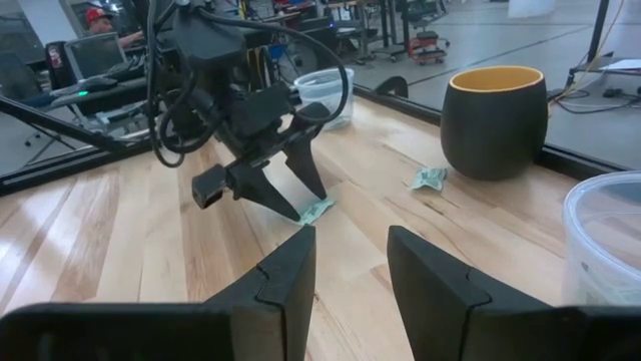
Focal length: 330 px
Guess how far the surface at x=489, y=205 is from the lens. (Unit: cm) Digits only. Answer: 33.1
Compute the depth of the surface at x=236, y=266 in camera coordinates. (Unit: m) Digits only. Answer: 0.322
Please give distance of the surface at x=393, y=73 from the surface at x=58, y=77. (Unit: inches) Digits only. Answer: 122.5
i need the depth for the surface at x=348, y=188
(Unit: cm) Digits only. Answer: 40.9
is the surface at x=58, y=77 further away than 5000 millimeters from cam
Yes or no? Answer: no
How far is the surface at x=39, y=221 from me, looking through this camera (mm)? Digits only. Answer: 487
